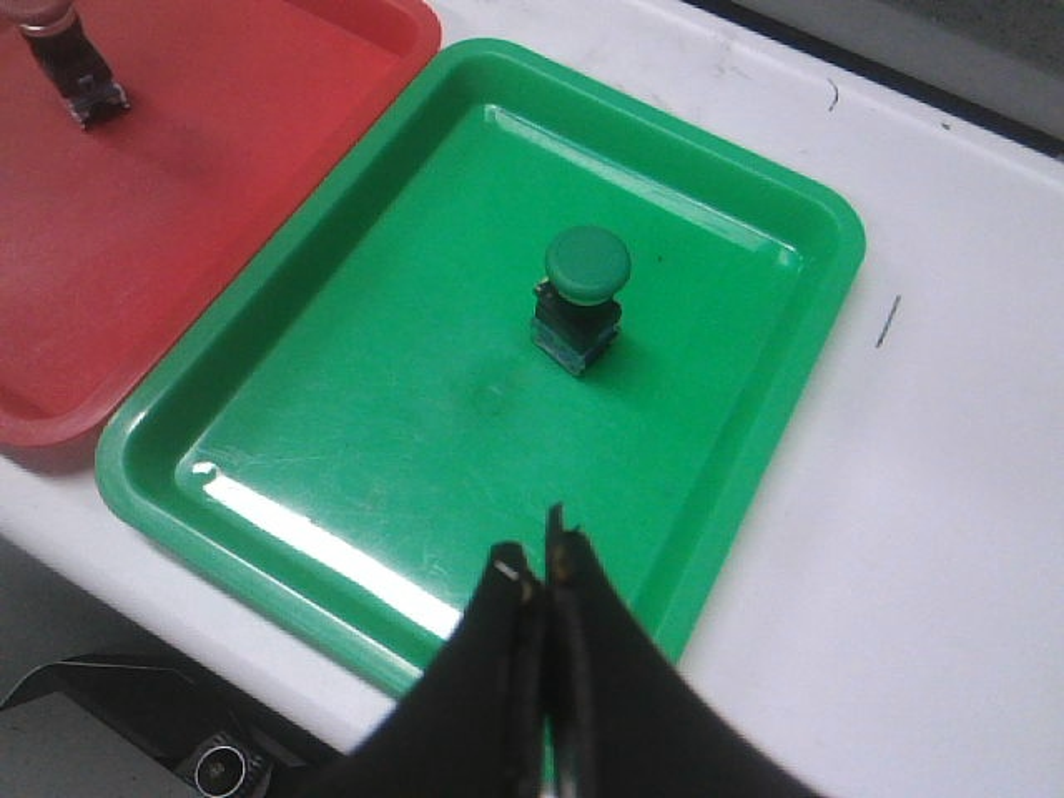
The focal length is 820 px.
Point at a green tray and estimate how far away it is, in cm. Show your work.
Pixel: (359, 423)
Endpoints: (244, 271), (747, 503)
Size in the image = √((747 − 244)² + (503 − 271)²) = 554 px
Physical size ≈ 25.8 cm
Distance = focal length × physical size ÷ size in the image = 820 × 25.8 ÷ 554 = 38.2 cm
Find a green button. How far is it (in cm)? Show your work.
Pixel: (589, 265)
Endpoints: (546, 266), (630, 266)
Size in the image = 630 − 546 = 84 px
Physical size ≈ 3.7 cm
Distance = focal length × physical size ÷ size in the image = 820 × 3.7 ÷ 84 = 36.1 cm
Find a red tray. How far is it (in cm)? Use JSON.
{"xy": [130, 216], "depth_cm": 43.3}
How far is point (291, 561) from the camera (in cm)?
35.9
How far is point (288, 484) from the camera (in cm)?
37.6
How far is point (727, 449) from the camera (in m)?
0.38
